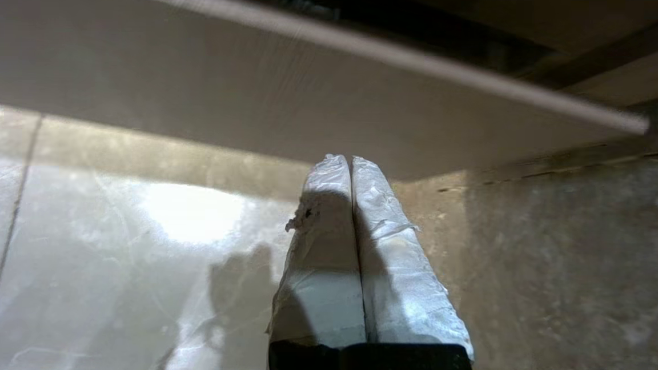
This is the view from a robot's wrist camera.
* **the surface at (x=619, y=16)-the surface at (x=90, y=303) closer to camera:** The surface at (x=619, y=16)
* **depth reading for the surface at (x=26, y=133):** 51.0 centimetres
* **measured depth of the surface at (x=51, y=140):** 51.9 centimetres
* **camera-to-surface at (x=53, y=224) distance:** 50.7 centimetres
* **the surface at (x=136, y=167) to the surface at (x=619, y=16) straight line:** 57.4 centimetres
* **lens-to-surface at (x=67, y=338) distance:** 49.4 centimetres
* **camera-to-surface at (x=136, y=167) distance:** 55.1 centimetres
